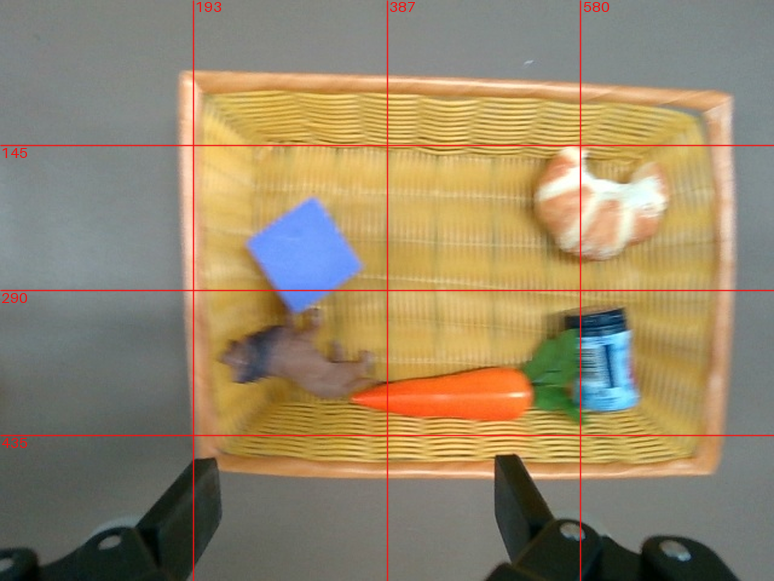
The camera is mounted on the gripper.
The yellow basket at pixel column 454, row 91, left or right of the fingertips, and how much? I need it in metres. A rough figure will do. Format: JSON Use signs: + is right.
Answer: {"right_m": 0.06}
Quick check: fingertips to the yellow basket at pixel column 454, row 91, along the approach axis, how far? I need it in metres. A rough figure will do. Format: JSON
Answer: {"estimate_m": 0.18}
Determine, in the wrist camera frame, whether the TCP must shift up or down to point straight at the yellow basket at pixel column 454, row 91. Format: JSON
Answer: {"estimate": "up"}
